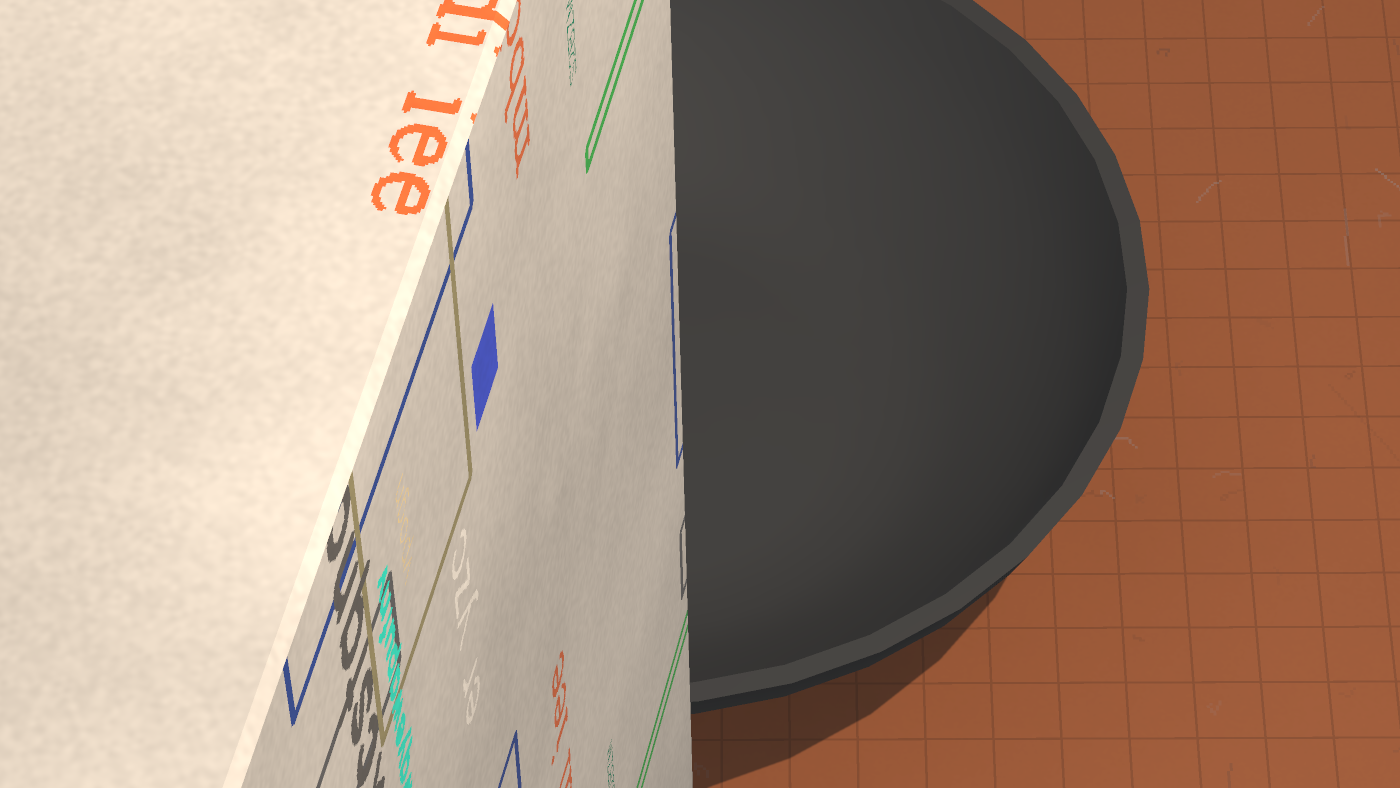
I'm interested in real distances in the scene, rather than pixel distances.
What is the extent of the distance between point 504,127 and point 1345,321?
0.378 m

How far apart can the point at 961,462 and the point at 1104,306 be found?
0.097ft

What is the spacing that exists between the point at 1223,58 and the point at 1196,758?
12.7cm

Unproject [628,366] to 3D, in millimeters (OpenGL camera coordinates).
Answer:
(-6, 2, -359)

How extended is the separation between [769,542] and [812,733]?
0.098ft

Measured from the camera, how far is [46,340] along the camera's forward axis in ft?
0.904

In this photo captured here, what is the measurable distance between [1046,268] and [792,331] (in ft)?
0.127

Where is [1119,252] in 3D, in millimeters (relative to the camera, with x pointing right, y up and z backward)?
(57, 19, -625)

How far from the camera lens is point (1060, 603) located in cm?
62.9

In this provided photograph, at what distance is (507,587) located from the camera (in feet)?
1.064

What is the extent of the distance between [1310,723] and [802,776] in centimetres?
6.9

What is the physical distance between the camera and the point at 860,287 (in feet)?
2.160

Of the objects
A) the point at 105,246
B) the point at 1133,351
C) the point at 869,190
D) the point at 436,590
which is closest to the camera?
the point at 105,246

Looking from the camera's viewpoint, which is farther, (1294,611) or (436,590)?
(1294,611)

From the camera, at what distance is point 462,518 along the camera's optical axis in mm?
305

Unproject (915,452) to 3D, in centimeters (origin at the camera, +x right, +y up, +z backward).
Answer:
(3.0, -0.8, -63.9)

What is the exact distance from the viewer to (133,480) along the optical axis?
269mm

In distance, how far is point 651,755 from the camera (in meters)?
0.405

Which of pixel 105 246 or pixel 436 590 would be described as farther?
pixel 436 590

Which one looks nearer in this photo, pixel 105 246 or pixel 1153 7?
pixel 105 246

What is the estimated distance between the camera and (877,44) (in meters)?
0.662

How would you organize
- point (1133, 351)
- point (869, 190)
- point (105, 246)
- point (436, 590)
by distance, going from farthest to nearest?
point (869, 190), point (1133, 351), point (436, 590), point (105, 246)

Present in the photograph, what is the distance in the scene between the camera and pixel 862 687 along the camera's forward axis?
0.621 m
